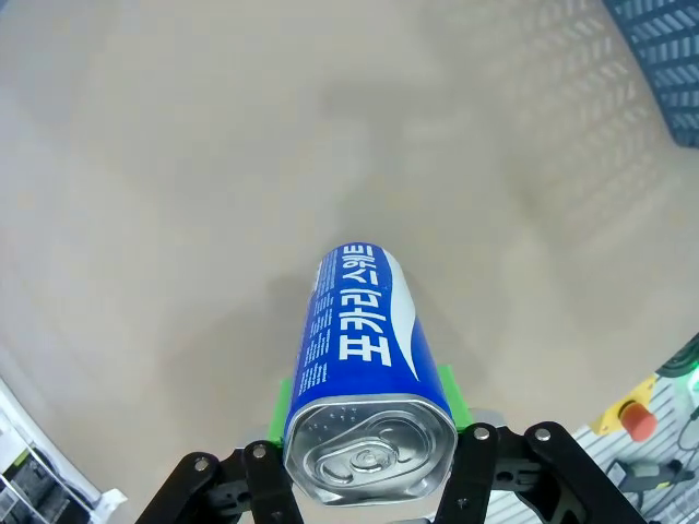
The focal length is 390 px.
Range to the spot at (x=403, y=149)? 22.7 cm.
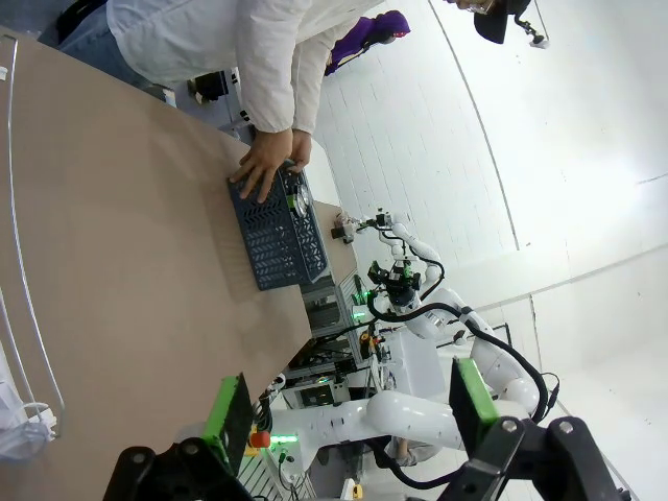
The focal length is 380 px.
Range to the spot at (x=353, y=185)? 419.1 cm.
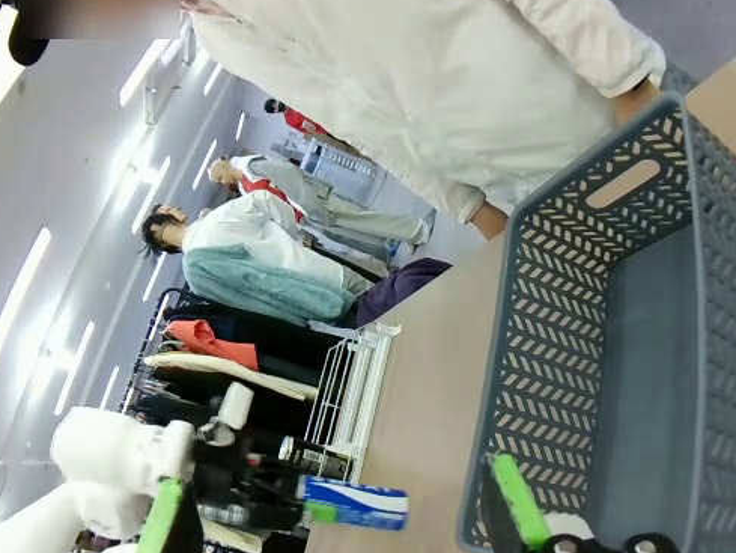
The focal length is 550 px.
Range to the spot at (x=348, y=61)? 66.5 cm.
